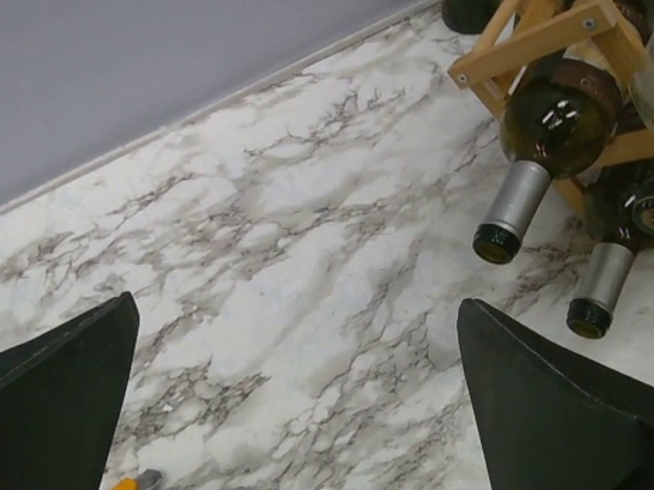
I need to line up with the wine rack near x=488, y=72. How far sideways? right: 0.131 metres
I need to line up with the dark labelled bottle near x=609, y=196. How far sideways? right: 0.229 metres
If the end effector travels 0.59 metres straight along where it's pointed, does it stop short of the wine rack near x=488, y=72? Write 1 for yes and 0 for no. 0
